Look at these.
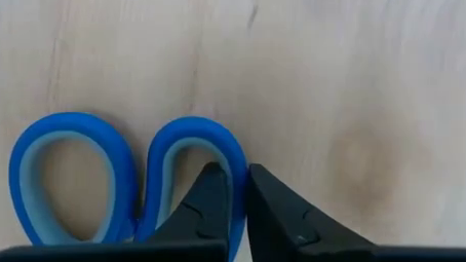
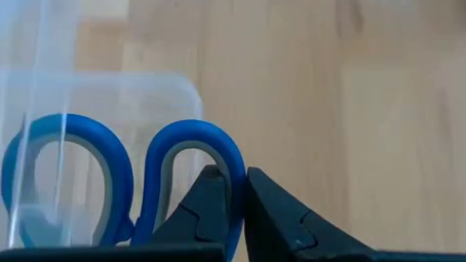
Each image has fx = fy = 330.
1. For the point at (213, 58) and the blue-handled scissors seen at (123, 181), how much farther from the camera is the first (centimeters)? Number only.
11.5
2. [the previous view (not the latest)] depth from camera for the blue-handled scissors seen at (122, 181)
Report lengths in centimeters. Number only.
10.0
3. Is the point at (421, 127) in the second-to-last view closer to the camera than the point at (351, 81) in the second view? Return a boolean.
true
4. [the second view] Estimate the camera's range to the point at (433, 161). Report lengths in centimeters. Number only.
21.6
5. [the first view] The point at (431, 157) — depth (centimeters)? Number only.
11.6
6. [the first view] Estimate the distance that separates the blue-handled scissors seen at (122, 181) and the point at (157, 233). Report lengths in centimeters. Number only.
4.1
